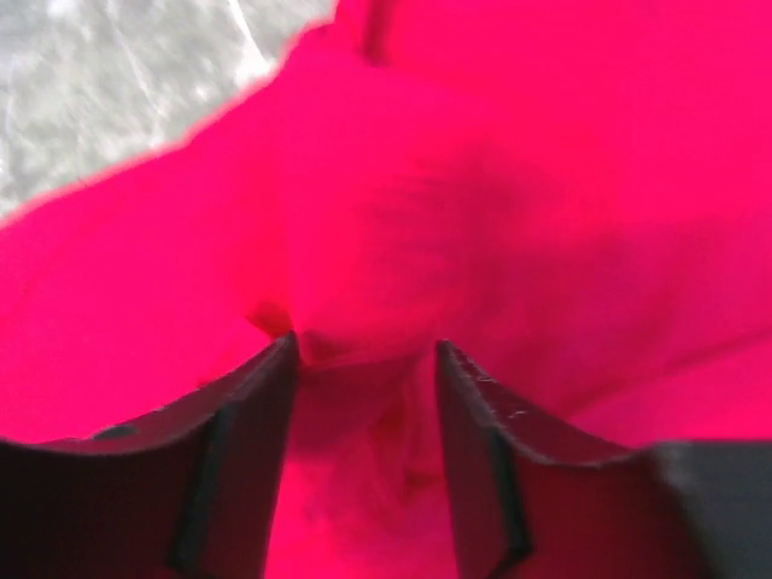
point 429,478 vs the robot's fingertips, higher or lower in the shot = lower
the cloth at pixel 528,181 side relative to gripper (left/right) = right
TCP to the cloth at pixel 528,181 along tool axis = 62 millimetres
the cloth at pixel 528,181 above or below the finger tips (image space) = above
